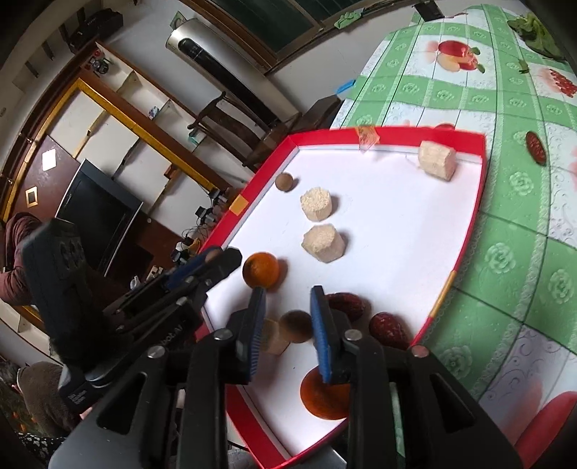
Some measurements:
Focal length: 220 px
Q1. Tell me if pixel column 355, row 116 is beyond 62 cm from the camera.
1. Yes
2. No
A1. 2. No

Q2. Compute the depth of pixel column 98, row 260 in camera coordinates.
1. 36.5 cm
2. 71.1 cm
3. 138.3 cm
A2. 3. 138.3 cm

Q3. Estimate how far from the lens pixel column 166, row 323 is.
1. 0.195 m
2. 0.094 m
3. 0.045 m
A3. 2. 0.094 m

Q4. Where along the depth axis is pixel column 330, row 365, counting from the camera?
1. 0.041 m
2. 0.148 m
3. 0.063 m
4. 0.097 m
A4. 3. 0.063 m

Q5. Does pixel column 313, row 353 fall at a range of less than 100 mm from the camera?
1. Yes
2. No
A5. 2. No

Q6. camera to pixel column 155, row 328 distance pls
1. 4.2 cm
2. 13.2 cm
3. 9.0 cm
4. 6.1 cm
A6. 3. 9.0 cm

